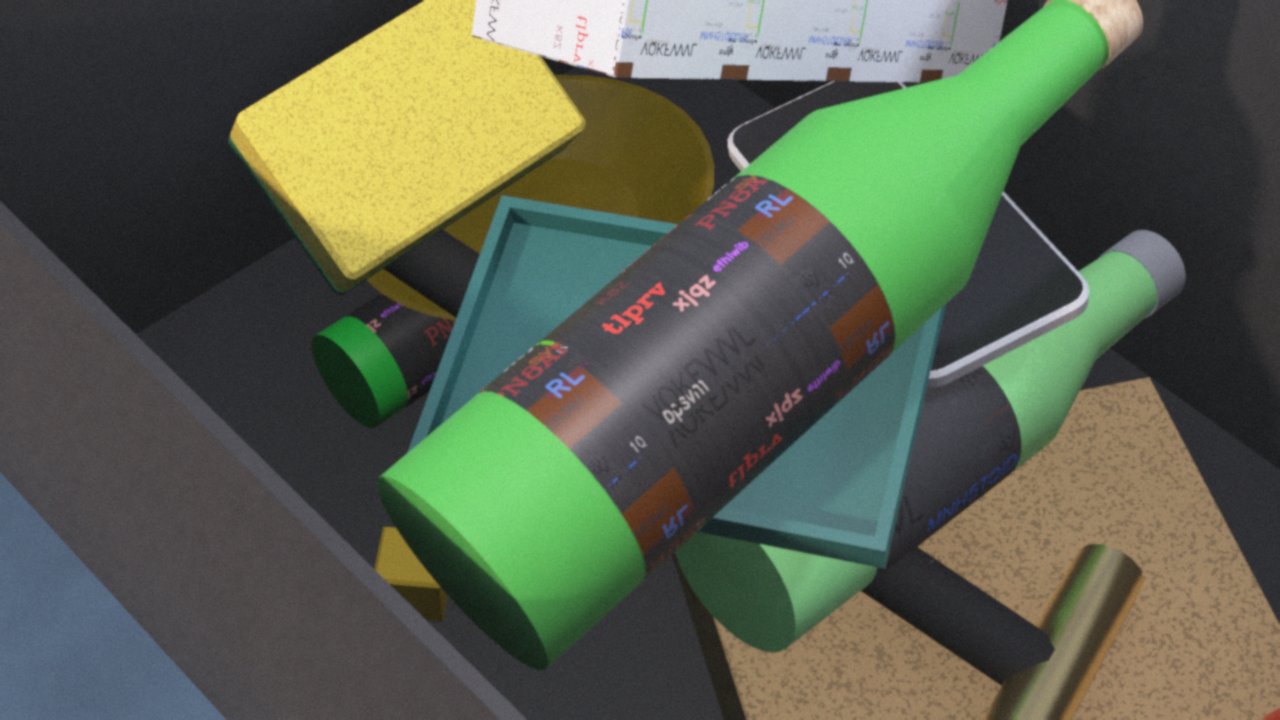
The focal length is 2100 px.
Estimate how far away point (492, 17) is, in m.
0.703
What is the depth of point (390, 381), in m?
0.862
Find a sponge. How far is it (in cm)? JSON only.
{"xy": [401, 138], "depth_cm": 74.8}
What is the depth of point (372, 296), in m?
0.938
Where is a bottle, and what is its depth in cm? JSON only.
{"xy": [727, 340], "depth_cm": 62.3}
